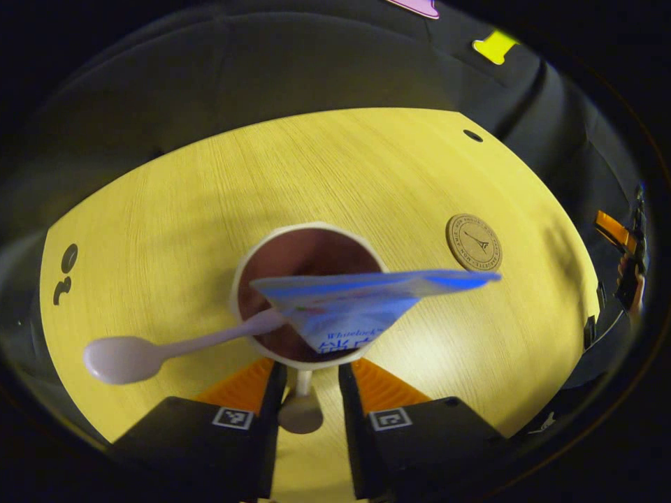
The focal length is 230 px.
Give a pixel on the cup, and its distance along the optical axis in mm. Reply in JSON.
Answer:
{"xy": [247, 275], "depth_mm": 97}

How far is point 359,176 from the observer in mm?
266

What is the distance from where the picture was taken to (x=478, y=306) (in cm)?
20.6

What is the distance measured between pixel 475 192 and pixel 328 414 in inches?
14.77

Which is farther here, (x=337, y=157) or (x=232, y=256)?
(x=337, y=157)

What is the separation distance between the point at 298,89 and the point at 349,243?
31.7 centimetres

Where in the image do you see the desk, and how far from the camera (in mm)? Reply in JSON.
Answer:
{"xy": [182, 202], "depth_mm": 220}

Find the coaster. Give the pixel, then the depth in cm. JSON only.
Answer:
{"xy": [474, 242], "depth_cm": 24.1}

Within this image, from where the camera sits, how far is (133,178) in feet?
0.75

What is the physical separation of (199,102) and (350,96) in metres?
0.26

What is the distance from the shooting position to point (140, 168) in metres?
0.24

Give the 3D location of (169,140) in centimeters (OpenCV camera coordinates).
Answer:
(-24.3, -19.6, 22.6)

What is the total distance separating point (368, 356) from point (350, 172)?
0.24 m

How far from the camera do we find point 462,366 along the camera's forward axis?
0.17 m

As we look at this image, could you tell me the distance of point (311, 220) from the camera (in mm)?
230

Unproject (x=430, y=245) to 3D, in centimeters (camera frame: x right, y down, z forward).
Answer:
(10.6, -0.8, 23.3)

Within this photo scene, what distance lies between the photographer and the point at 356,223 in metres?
0.23

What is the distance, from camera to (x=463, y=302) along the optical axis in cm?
20.7

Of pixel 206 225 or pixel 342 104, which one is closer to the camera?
pixel 206 225

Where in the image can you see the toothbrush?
(147, 353)

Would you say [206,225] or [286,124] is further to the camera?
[286,124]
